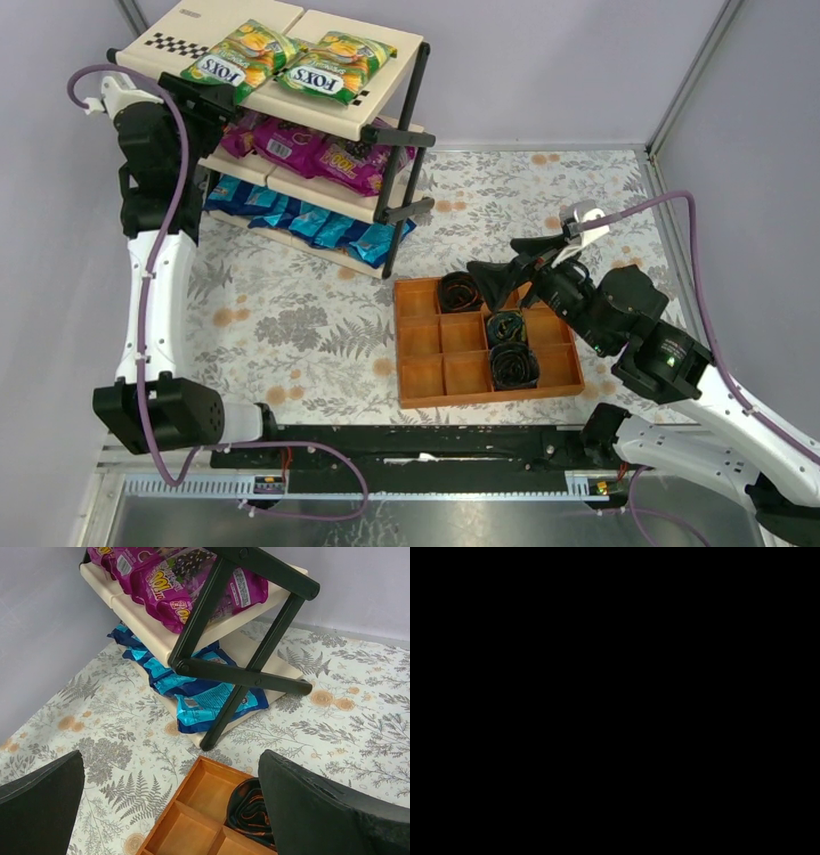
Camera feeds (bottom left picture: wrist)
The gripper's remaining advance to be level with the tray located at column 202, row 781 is 176 mm.
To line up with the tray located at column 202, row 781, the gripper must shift right.
